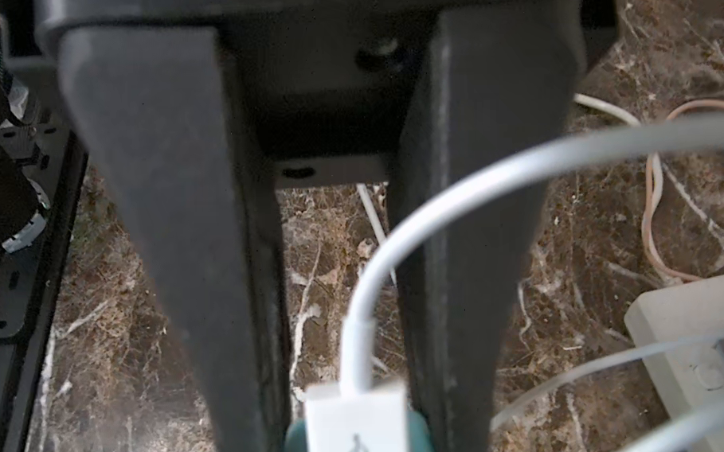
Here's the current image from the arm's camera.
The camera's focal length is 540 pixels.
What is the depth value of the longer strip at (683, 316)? The longer strip at (683, 316) is at a depth of 334 mm.
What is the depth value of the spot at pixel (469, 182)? The spot at pixel (469, 182) is at a depth of 72 mm.
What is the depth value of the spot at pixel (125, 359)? The spot at pixel (125, 359) is at a depth of 365 mm.
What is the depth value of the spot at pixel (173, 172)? The spot at pixel (173, 172) is at a depth of 71 mm.
